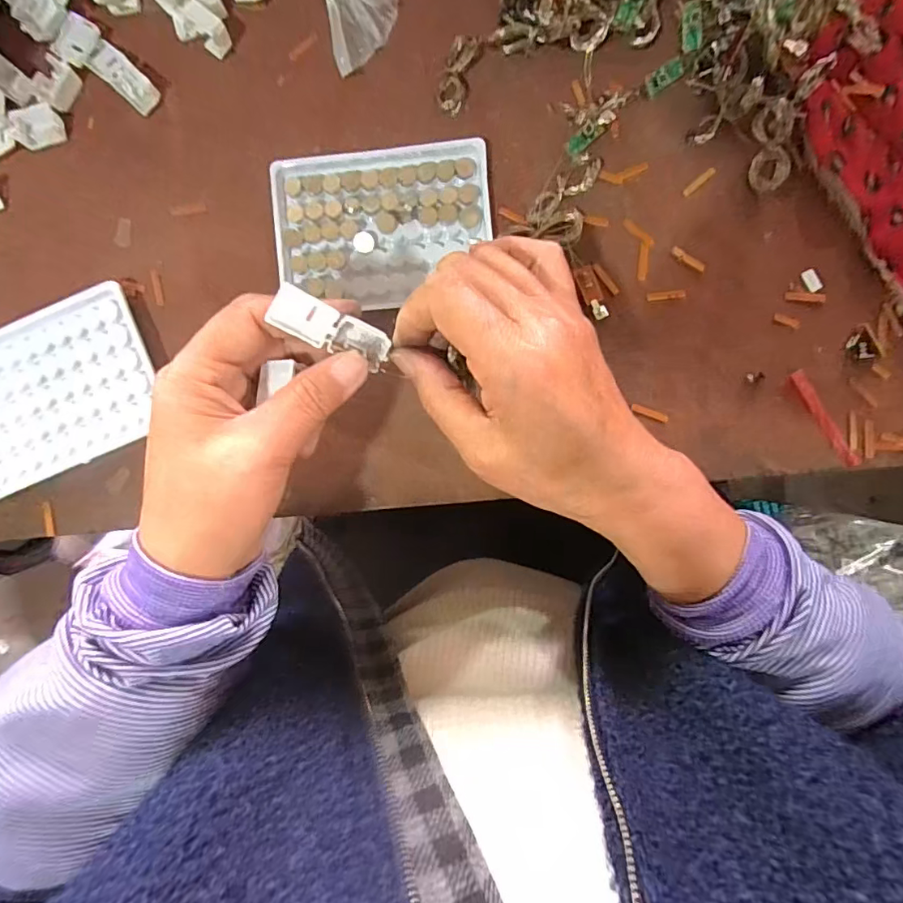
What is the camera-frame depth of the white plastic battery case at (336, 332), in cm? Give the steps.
Edges: (272, 301), (388, 360)
True size across the view ~ 6.1 cm
Size in the image = sqrt((388 - 272)**2 + (360 - 301)**2) = 130 px
Focal length ~ 510 px
Distance from the camera = focal length * true size / size in the image = 510 * 6.1 / 130 = 23.9 cm
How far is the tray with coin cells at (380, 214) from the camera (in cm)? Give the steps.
Edges: (273, 224), (492, 225)
True size across the view ~ 13.4 cm
Size in the image = sqrt((492 - 273)**2 + (225 - 224)**2) = 219 px
Distance from the camera = focal length * true size / size in the image = 510 * 13.4 / 219 = 31.2 cm
